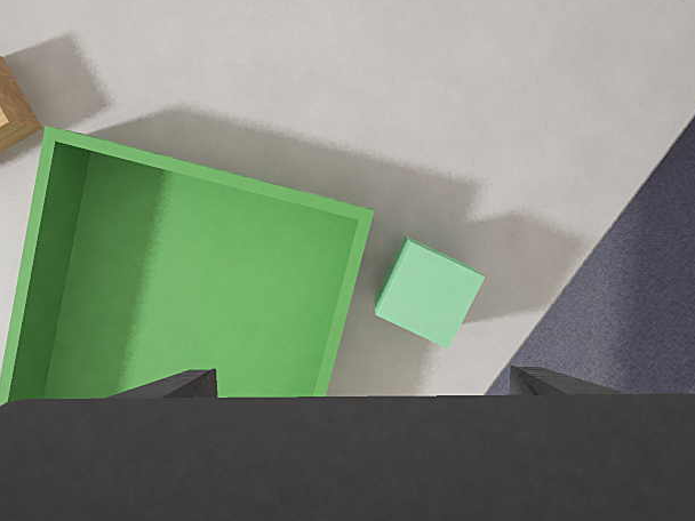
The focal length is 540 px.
Question: distance from the surface at (582, 83) to the cube at (426, 291) in mm? Leave out the unit.
Answer: 170

Question: Let me know the depth of the cube at (426, 291). Give it in mm. Leave out the unit.
Answer: 314

Question: Which of the surface at (256, 363) and the surface at (28, 237) is at the greater distance from the camera?
Answer: surface at (256, 363)

Question: Which is nearest the camera out of the surface at (450, 262) and the surface at (377, 288)?
Answer: surface at (450, 262)

Question: the depth at the tray at (175, 277) in mm? Leave out the unit.
Answer: 364

Question: Report the depth value at the surface at (508, 93). Give it in mm. Leave out the unit.
Answer: 345

Question: Estimate the camera's range to the surface at (582, 83). Give it in mm. Leave out the unit.
Answer: 342

